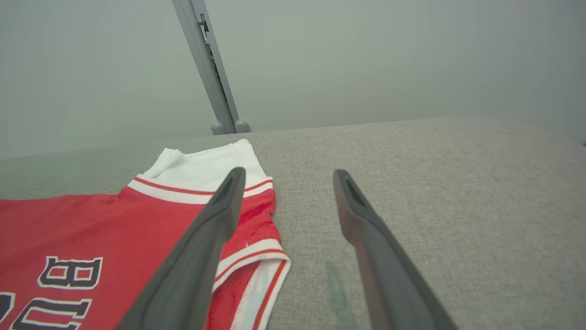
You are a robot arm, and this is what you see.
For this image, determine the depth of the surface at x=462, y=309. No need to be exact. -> 126 millimetres
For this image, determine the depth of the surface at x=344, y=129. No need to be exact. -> 319 millimetres
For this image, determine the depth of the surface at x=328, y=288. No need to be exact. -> 144 millimetres
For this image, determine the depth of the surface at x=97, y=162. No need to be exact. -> 320 millimetres
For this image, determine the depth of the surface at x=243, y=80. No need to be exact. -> 545 millimetres
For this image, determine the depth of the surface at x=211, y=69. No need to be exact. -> 543 millimetres
